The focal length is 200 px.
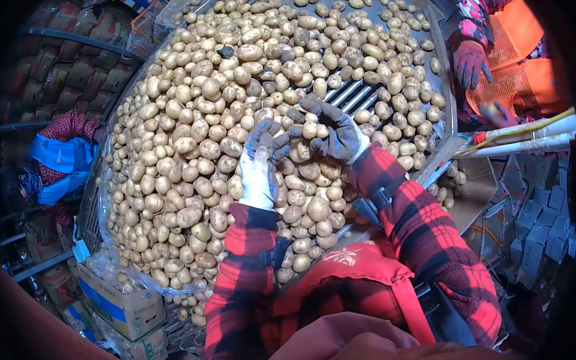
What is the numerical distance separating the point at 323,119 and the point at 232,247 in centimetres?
29.9

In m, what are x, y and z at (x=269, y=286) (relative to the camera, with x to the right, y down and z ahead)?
(-0.036, 0.211, 0.352)

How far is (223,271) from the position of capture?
0.333m

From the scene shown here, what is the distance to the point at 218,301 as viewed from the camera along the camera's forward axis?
30.8 cm

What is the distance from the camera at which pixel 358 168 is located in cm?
38.1

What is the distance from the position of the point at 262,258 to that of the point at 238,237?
0.066 metres

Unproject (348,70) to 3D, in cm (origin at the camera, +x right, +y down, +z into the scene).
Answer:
(16.8, -30.3, 47.2)

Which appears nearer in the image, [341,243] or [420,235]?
[420,235]

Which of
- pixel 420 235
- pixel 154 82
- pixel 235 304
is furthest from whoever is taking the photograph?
pixel 154 82

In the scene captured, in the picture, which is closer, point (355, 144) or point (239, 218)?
point (239, 218)

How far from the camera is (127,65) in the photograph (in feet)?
4.128

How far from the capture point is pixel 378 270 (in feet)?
0.758

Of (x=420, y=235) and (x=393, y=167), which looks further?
(x=393, y=167)

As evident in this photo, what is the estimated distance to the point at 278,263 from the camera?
0.403m

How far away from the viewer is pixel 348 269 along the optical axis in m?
0.242

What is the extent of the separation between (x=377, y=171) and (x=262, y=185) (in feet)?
0.705

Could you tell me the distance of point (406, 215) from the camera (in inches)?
12.16

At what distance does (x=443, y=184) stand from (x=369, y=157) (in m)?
0.535

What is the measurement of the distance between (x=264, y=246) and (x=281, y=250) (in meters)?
0.066

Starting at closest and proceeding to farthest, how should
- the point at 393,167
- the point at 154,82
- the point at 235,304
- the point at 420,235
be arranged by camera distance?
the point at 420,235 < the point at 235,304 < the point at 393,167 < the point at 154,82

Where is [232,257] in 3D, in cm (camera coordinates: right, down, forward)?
(-10.3, 14.6, 34.4)

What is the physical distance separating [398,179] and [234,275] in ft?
1.156

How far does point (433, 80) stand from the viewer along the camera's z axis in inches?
18.06
